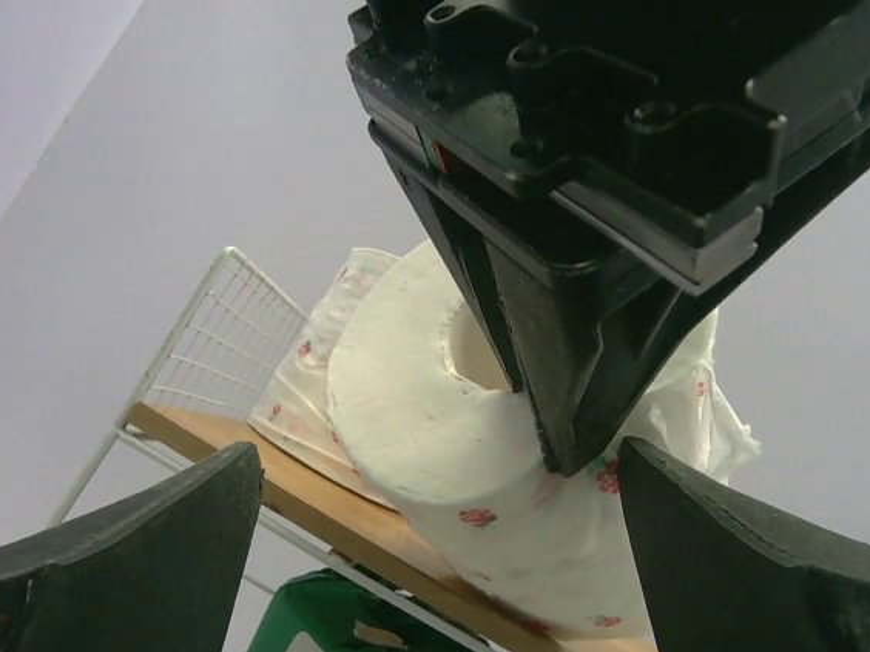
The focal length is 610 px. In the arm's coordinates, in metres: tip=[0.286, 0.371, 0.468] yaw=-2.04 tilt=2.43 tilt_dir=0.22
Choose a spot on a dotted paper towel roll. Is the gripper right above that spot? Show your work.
Dotted paper towel roll: at (431, 424)
Spot straight below the gripper: (434, 455)
Gap right in the image ≈ -0.005 m
Gap up in the image ≈ 0.008 m
Image right, in the arm's axes = (cos(yaw), sin(yaw)) = (cos(-2.04), sin(-2.04)) = (-0.452, -0.892)
Image up, in the arm's axes = (-sin(yaw), cos(yaw)) = (0.892, -0.452)
Move = gap right × image right + gap up × image up = -0.005 × (-0.452, -0.892) + 0.008 × (0.892, -0.452) = (0.009, 0.001) m
Goal = tip + move = (0.286, 0.371) + (0.009, 0.001) = (0.295, 0.372) m
Distance to move = √(0.009² + 0.001²) = 0.009 m
Lined up (within 0.02 m)? 0.009 < 0.02, so yes
